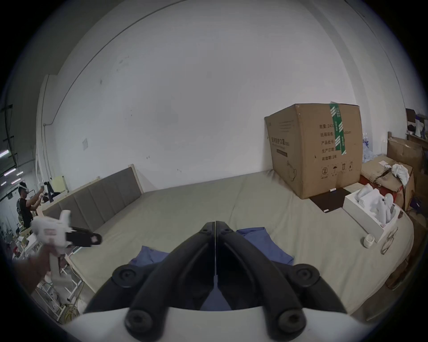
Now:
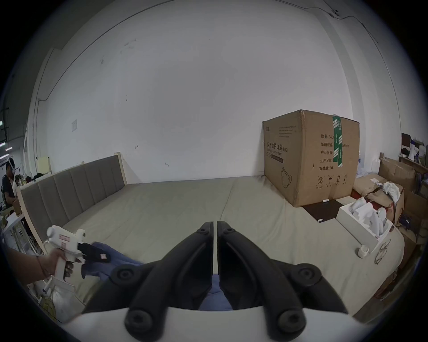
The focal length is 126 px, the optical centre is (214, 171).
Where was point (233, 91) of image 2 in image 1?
[231, 92]
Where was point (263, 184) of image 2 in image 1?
[272, 179]
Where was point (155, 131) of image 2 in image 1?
[164, 141]
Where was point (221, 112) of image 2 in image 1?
[223, 114]
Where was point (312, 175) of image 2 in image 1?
[315, 166]
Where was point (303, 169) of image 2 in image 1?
[305, 162]
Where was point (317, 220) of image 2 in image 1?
[323, 210]
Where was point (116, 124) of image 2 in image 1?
[125, 138]
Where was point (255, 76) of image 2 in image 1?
[250, 73]
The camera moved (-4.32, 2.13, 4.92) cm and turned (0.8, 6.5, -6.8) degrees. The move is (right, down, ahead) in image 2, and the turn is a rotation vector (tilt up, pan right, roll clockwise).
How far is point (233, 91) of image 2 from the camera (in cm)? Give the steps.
Match in image 1: (231, 92)
Lens distortion: too large to triangulate
Depth ≈ 97.2 cm
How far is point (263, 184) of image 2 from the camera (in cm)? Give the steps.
Match in image 1: (272, 179)
Lens distortion: small
Corrected for the turn = (272, 179) rotated by (-0.8, -6.5, 6.8) degrees = (254, 186)
Disparity in x = 254 − 263 = -9 px, too small to triangulate
Depth ≈ 91.5 cm
